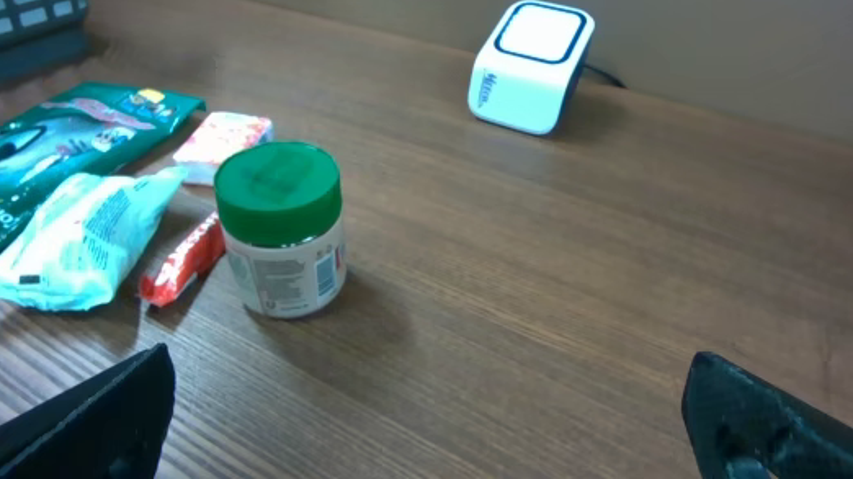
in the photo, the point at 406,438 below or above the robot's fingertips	below
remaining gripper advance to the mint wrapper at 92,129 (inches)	13
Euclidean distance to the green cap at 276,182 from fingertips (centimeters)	20
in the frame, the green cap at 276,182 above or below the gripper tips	above
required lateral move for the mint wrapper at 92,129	left
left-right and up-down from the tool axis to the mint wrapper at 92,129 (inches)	left: 11, then down: 3
